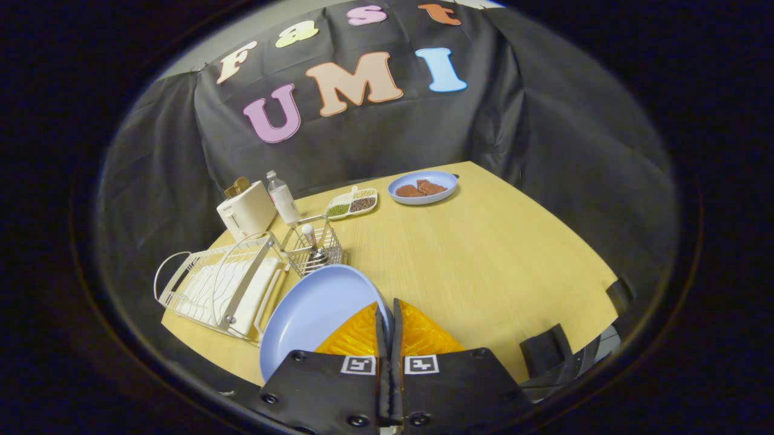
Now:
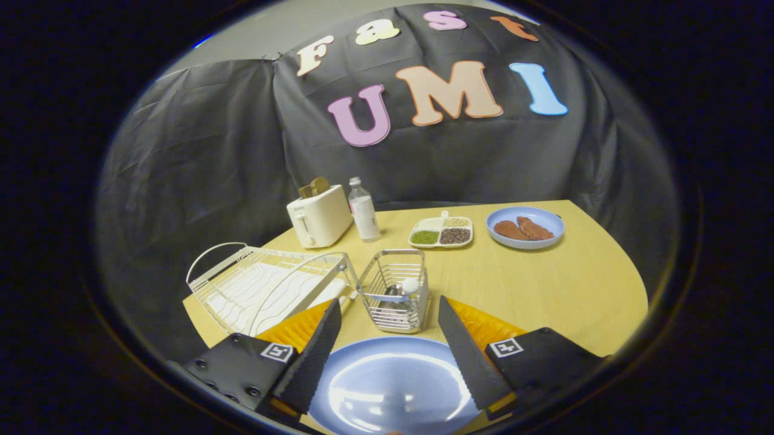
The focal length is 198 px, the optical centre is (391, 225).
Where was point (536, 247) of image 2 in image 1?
[432, 201]
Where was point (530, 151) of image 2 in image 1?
[430, 125]
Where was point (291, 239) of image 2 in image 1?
[228, 239]
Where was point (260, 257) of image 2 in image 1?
[205, 259]
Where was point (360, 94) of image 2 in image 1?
[273, 94]
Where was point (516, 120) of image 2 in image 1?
[415, 100]
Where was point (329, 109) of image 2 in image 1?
[244, 112]
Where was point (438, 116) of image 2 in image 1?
[342, 105]
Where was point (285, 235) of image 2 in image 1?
[223, 237]
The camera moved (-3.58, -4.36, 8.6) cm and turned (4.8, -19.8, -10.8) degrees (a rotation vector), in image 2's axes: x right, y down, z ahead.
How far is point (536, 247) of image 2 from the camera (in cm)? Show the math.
Match in image 1: (432, 201)
Lens distortion: too large to triangulate
Estimated depth ≈ 32.0 cm
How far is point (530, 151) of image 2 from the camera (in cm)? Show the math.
Match in image 1: (430, 125)
Lens distortion: too large to triangulate
Estimated depth ≈ 52.4 cm
